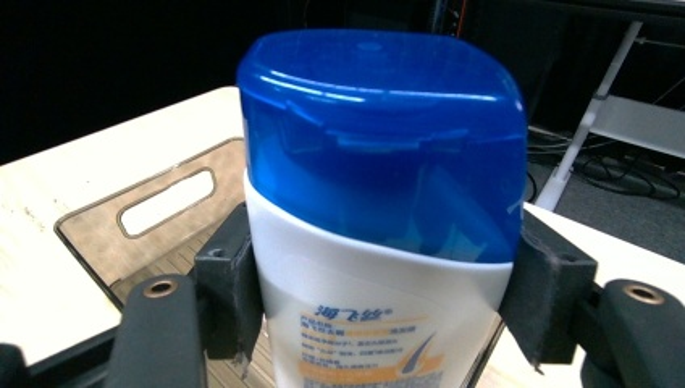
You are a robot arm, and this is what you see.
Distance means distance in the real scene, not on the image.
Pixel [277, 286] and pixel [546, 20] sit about 127.9 centimeters from each other.
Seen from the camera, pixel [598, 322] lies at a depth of 6.3 centimeters.
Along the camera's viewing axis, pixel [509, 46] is 116.4 centimeters out.
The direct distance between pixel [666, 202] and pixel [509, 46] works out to 89.0 centimeters.
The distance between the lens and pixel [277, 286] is 7.1 centimeters.
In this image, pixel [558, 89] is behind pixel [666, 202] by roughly 22.2 centimeters.
